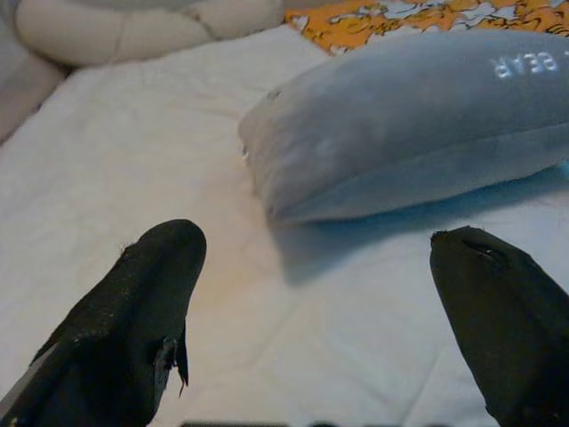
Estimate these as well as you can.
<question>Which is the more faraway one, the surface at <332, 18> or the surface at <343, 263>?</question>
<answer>surface at <332, 18></answer>
